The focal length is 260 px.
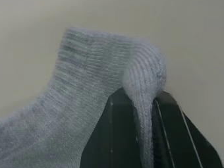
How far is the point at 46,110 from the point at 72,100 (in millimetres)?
11

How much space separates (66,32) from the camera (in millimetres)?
101

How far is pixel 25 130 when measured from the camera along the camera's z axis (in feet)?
0.303

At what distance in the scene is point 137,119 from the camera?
0.241 ft

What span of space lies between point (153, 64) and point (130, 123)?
2.7 cm

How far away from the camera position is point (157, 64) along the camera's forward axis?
8.8 cm

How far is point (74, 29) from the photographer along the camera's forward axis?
0.101 meters

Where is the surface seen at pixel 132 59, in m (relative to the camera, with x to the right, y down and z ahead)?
(0.007, -0.009, 0.093)

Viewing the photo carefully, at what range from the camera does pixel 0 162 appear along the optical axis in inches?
3.51

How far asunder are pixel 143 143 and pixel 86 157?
0.054 feet

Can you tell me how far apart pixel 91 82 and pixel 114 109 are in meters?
0.031

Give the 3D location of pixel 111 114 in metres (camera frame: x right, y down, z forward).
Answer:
(0.000, 0.008, 0.071)

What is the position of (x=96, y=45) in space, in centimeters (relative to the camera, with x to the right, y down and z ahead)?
(-0.6, -1.5, 10.0)

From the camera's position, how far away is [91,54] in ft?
0.330

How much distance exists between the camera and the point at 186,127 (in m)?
0.068

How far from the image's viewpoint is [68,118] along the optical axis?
98mm

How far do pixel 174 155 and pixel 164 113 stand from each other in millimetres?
12
